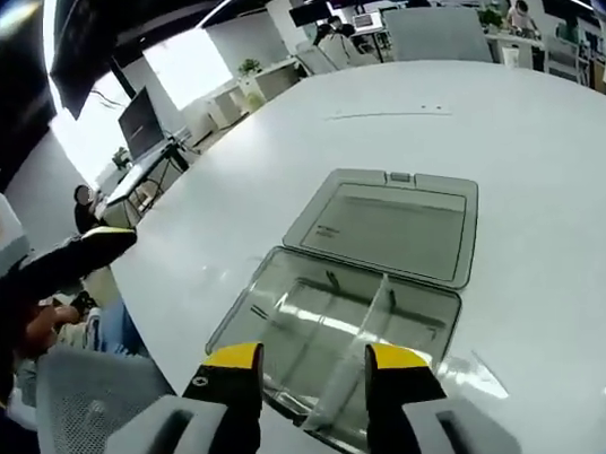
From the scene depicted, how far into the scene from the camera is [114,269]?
488 mm

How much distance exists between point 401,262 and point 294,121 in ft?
1.764

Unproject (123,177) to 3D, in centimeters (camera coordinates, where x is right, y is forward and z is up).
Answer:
(-191.3, 198.3, 55.3)

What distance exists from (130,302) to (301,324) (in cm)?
36.4

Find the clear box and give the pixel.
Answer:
(339,341)

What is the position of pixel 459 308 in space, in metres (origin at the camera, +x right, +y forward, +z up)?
(0.095, 0.116, -0.049)

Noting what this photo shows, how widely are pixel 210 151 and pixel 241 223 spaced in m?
0.519

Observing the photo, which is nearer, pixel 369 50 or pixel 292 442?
pixel 292 442

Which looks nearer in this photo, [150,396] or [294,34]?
[150,396]

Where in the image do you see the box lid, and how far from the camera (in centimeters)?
(389, 226), 21.1 centimeters

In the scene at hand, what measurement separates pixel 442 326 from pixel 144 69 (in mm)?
5188

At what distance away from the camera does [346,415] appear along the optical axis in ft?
0.435

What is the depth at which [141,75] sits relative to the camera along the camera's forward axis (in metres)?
2.990

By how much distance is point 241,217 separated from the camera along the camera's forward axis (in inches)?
14.52

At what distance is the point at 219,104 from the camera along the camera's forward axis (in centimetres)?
388.3

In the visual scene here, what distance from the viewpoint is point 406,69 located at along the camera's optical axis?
669 millimetres

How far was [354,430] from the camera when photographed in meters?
0.121

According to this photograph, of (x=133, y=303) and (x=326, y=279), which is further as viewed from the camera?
(x=133, y=303)

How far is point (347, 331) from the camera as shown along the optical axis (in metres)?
0.181
